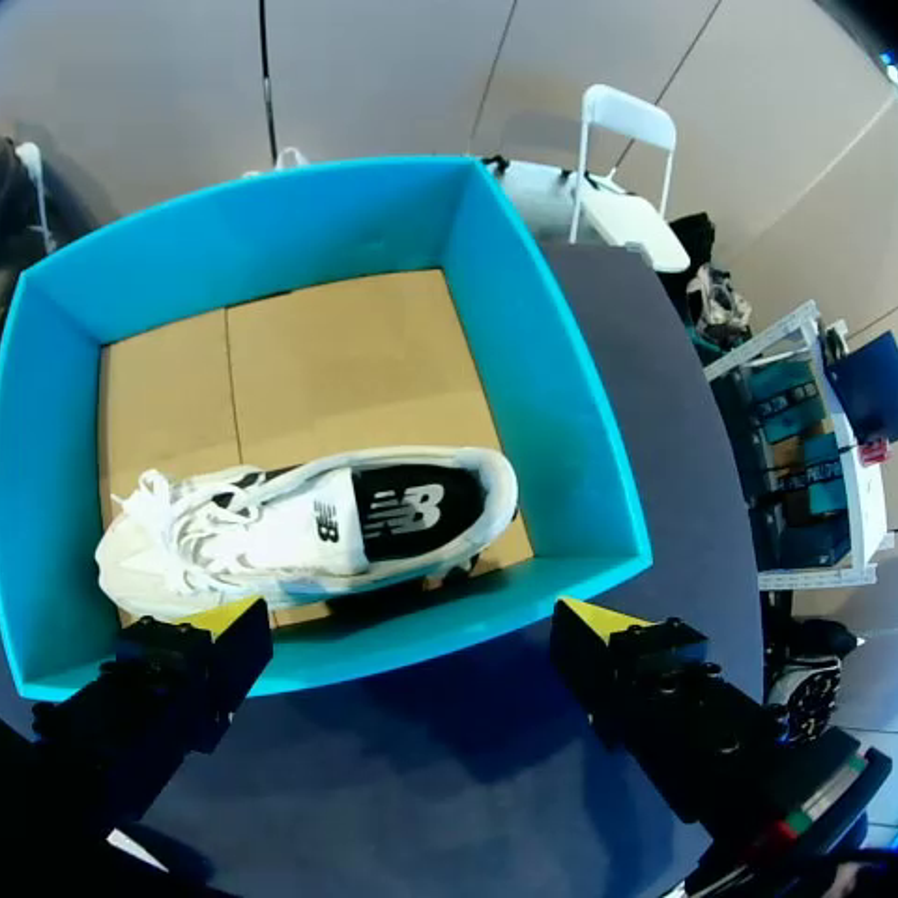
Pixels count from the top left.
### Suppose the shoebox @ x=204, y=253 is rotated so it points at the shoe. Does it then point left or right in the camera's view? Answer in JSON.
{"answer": "right"}

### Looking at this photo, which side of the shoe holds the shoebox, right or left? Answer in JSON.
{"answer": "left"}

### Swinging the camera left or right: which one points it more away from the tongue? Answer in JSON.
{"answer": "right"}

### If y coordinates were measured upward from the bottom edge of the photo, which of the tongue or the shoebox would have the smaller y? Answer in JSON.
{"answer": "the tongue"}

